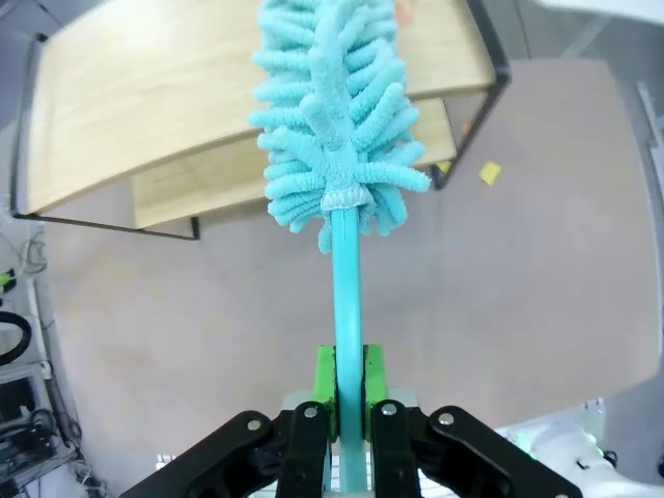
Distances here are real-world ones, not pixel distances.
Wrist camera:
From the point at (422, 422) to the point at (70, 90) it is 0.367m.
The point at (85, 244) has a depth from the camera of 0.640m.
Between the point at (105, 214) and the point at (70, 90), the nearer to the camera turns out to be the point at (70, 90).
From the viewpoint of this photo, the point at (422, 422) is 0.101m away.
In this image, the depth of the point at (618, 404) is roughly 1.217m.
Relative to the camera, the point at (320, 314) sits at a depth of 0.566m.
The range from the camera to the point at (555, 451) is 0.561m.
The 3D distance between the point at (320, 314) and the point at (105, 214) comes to 0.462m.
